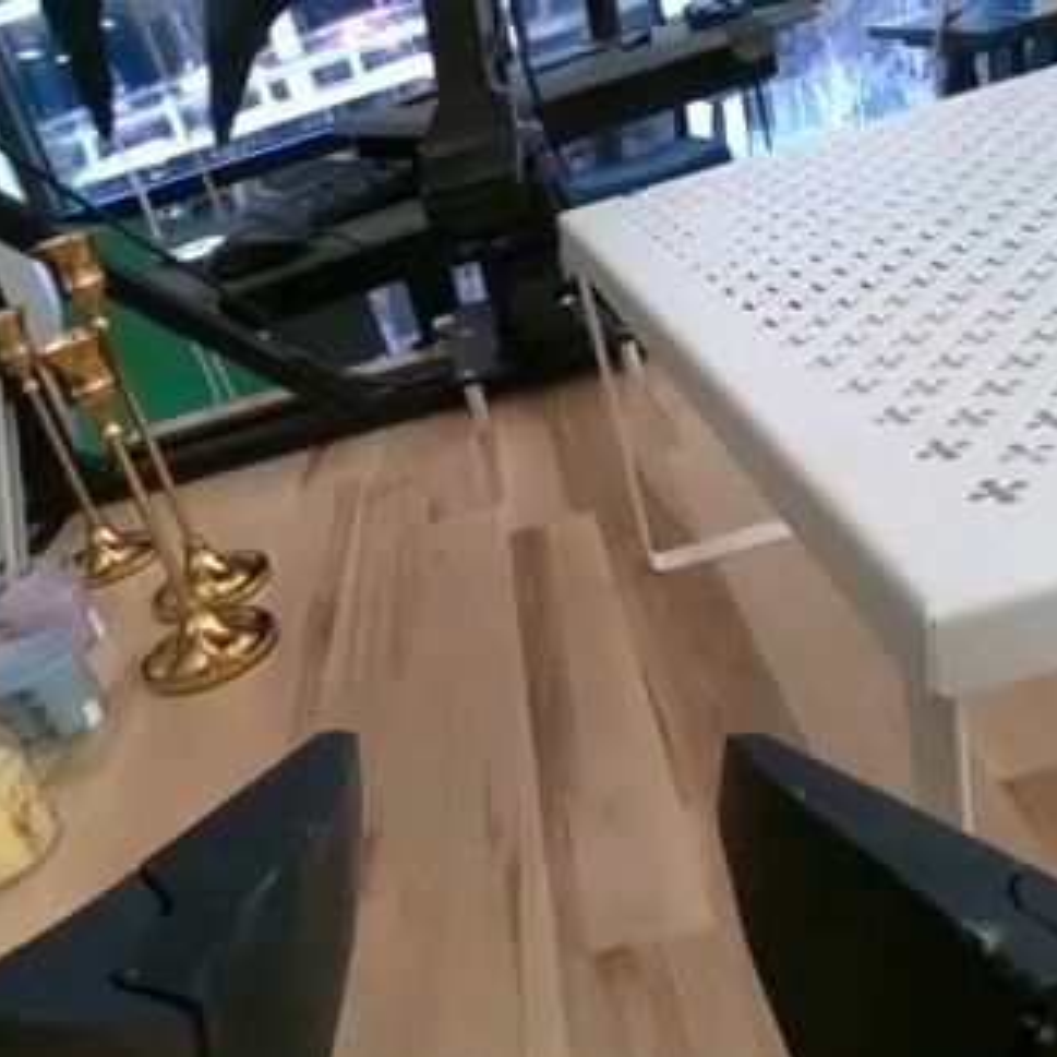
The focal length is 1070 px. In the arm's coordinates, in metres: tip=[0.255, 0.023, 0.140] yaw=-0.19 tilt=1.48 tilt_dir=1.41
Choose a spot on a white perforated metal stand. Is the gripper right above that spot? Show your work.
White perforated metal stand: pixel (669, 557)
Going straight down, the gripper lands: below the image
Error right in the image ≈ 0.041 m
Error up in the image ≈ 0.337 m
Image right, in the arm's axes = (cos(yaw), sin(yaw)) = (cos(-0.19), sin(-0.19)) = (0.982, -0.189)
Image up, in the arm's axes = (-sin(yaw), cos(yaw)) = (0.189, 0.982)
Move = error right × image right + error up × image up = 0.041 × (0.982, -0.189) + 0.337 × (0.189, 0.982) = (0.104, 0.323) m
Goal = tip + move = (0.255, 0.023) + (0.104, 0.323) = (0.359, 0.346) m
Length of the move = √(0.104² + 0.323²) = 0.339 m
Lined up (within 0.02 m)? 0.339 ≥ 0.02, so no
